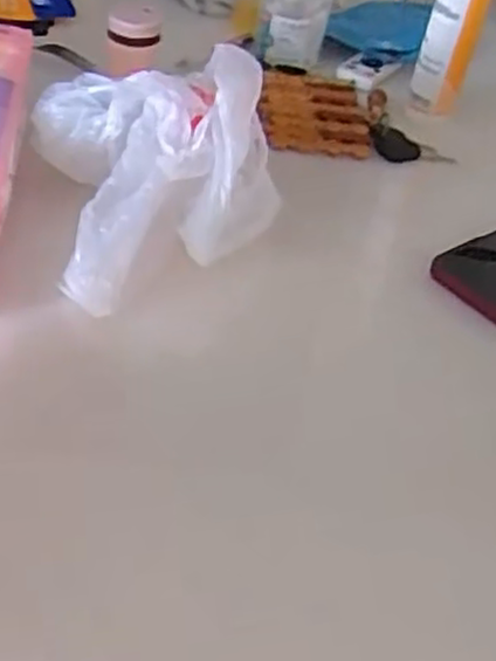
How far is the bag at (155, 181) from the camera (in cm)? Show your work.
Endpoints: (64, 82), (108, 316)
Physical size ~ 17.3 cm
Apparent size = sqrt((108 - 64)**2 + (316 - 82)**2) = 238 px
Focal length ~ 850 px
Depth = focal length * physical size / apparent size = 850 * 17.3 / 238 = 61.8 cm
